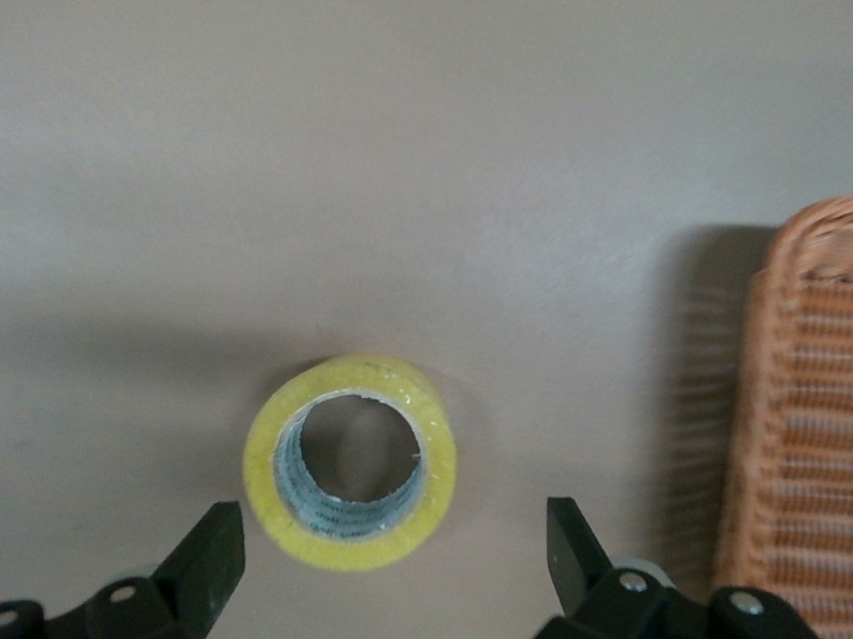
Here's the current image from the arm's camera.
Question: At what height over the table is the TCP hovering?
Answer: 130 mm.

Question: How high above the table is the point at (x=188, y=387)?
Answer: 0 mm.

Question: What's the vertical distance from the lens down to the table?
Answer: 292 mm.

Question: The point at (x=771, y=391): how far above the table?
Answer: 58 mm.

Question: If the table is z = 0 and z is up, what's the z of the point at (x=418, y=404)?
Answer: 39 mm.

